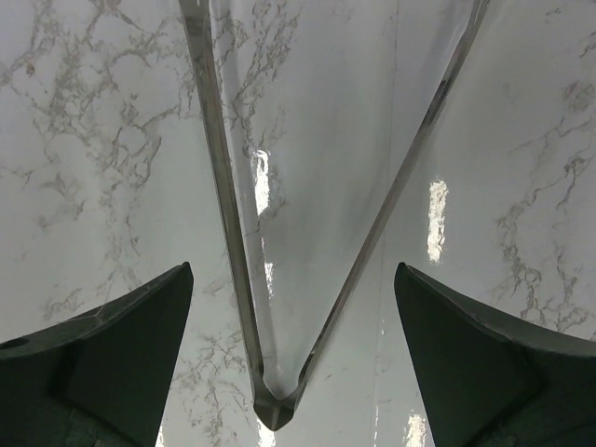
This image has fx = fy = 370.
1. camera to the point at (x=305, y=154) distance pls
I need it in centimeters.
Roughly 18.8 cm
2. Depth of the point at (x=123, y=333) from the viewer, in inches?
Roughly 3.6 in
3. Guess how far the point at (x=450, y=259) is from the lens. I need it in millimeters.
Roughly 185 mm
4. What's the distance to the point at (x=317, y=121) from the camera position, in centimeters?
Roughly 18.3 cm
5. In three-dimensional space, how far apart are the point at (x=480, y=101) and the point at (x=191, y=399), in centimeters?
Roughly 23.7 cm
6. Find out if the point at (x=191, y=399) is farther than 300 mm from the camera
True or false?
False
